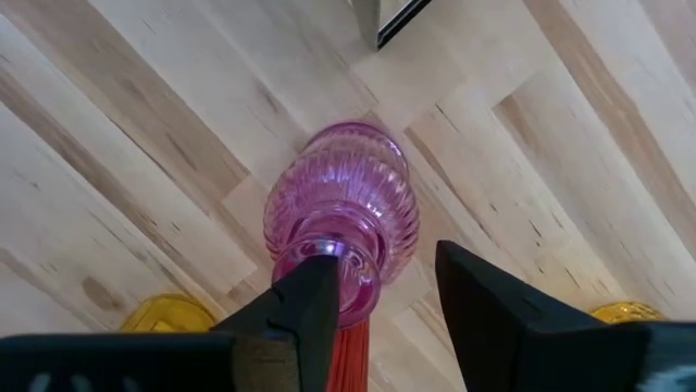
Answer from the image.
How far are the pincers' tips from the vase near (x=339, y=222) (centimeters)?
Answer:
1.9
